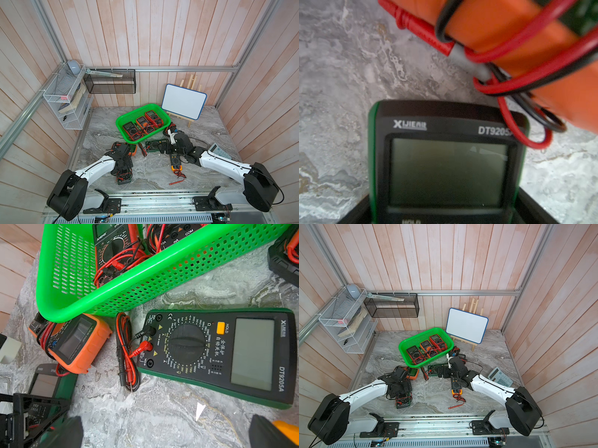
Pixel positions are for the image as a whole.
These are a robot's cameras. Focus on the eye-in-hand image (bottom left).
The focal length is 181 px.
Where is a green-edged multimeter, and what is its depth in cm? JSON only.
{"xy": [216, 355], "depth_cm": 19.1}
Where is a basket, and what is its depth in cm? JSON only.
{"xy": [171, 257], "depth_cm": 16.6}
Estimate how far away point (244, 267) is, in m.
0.233
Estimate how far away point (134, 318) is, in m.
0.294
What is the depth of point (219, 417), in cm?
19.8
